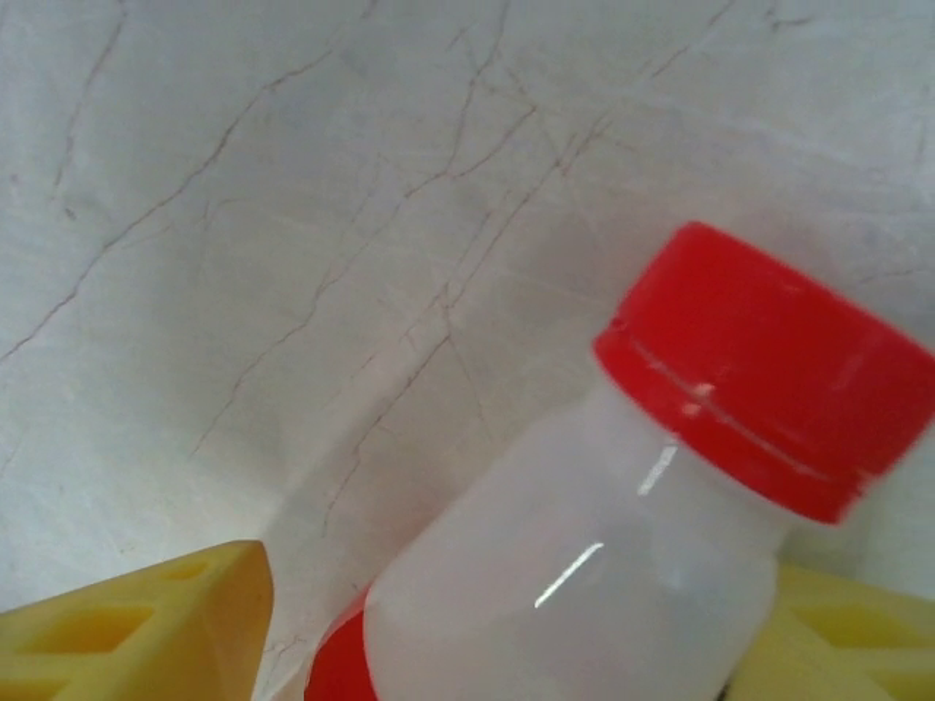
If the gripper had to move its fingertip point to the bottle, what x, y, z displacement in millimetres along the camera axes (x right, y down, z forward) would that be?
(15, -10, -25)
